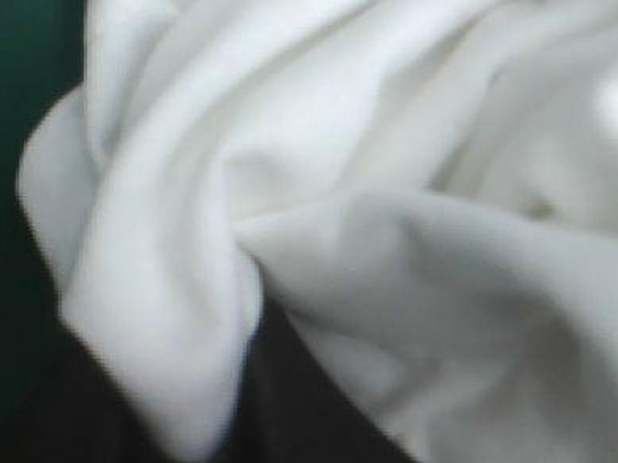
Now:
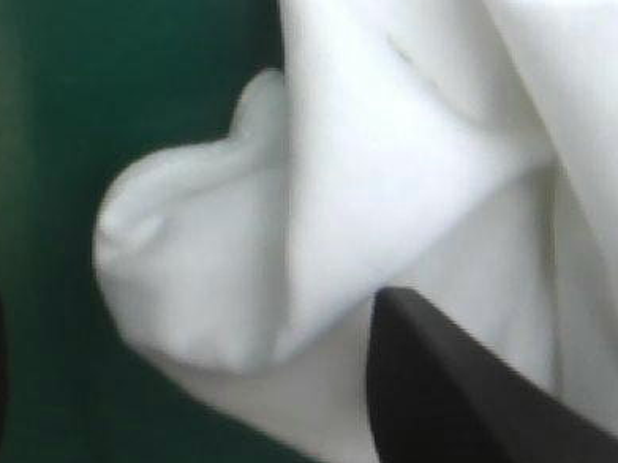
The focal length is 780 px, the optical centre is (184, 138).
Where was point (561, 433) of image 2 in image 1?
on the gripper
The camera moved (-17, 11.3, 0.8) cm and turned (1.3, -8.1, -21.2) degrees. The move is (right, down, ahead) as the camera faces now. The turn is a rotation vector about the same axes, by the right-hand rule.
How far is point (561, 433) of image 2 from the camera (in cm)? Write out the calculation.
In image 1: it moves with the camera, so can't triangulate
Estimated depth ≈ 7.8 cm
